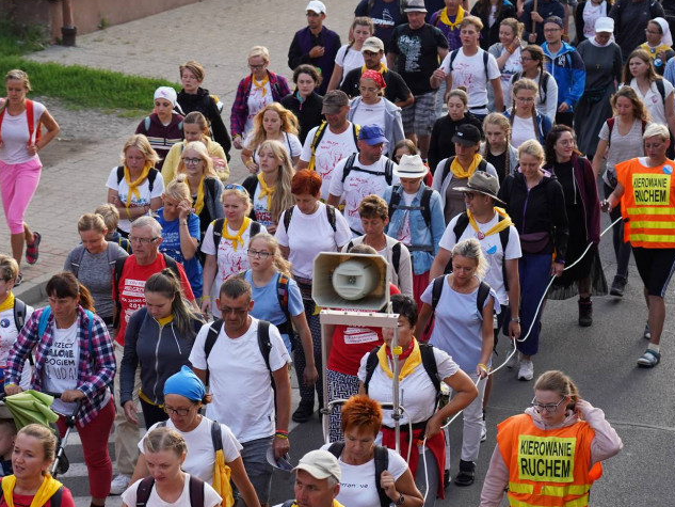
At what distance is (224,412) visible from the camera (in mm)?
17277

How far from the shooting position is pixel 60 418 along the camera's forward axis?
18.0 meters

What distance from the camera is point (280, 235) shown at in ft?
71.8

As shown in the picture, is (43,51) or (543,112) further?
(43,51)

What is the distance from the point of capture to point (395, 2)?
3478cm

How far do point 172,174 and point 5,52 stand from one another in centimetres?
1806

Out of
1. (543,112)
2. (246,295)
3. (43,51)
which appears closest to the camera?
(246,295)

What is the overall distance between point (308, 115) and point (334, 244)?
731cm

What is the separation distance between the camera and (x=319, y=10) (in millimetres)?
32271

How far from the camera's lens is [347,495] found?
14844mm

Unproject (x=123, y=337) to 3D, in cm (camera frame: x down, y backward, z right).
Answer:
(56, -1987, -141)

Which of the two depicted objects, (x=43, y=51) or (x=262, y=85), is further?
(x=43, y=51)

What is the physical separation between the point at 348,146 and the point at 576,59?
6.77 metres

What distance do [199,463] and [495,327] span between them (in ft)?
20.8

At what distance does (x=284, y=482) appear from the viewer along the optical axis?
2043cm

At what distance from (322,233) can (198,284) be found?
5.06ft

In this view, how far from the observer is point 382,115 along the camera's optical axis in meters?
27.1

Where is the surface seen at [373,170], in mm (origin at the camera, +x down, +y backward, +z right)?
(-649, -23521, 283)

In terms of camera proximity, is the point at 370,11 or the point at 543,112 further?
the point at 370,11

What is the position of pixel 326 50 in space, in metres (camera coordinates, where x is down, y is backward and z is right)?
(-2.19, -32.52, -0.12)

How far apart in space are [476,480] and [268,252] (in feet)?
7.73

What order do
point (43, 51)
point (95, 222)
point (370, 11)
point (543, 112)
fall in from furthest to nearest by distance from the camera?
point (43, 51) > point (370, 11) > point (543, 112) > point (95, 222)

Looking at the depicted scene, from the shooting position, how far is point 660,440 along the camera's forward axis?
21.7 metres
